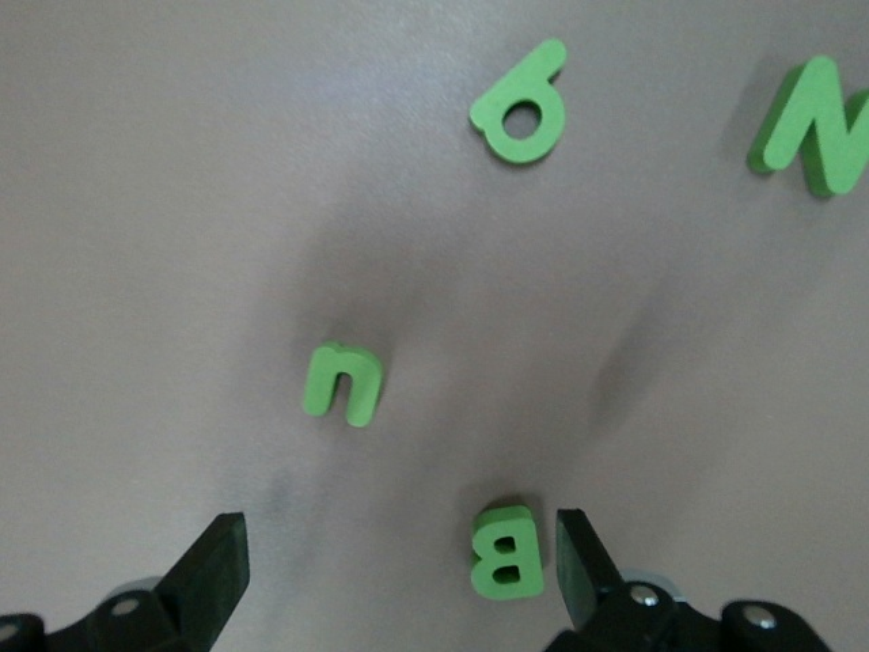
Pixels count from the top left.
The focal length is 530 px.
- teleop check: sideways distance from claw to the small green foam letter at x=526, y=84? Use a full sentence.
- The lateral shift required before the jaws line up with the small green foam letter at x=526, y=84 is 0.036 m to the right.
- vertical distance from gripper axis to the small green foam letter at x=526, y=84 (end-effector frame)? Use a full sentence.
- To bring the jaws onto the small green foam letter at x=526, y=84 vertically in the wrist view, the gripper should travel 0.129 m up.
